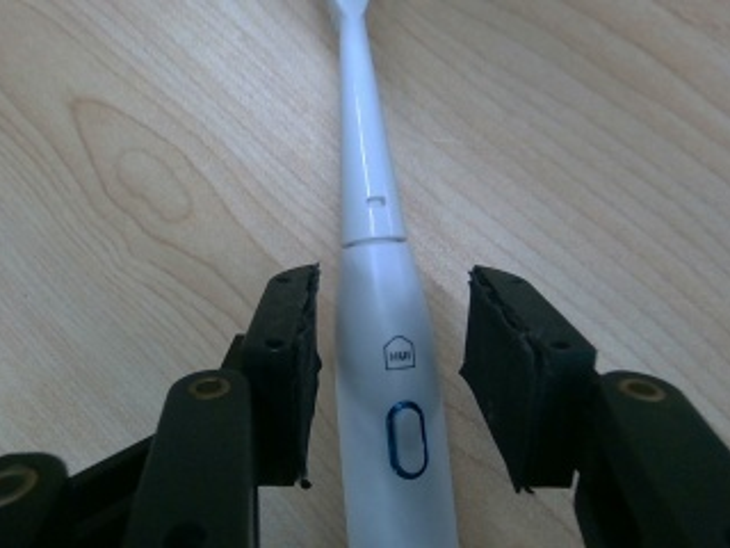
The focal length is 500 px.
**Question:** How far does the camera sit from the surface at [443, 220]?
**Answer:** 13.1 cm.

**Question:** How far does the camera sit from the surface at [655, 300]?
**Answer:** 13.1 cm.

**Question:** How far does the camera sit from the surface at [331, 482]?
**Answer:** 12.7 cm.

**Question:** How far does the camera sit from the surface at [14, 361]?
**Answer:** 12.6 cm.

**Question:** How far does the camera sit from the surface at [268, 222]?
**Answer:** 13.0 cm.

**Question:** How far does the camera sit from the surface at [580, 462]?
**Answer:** 7.2 cm.

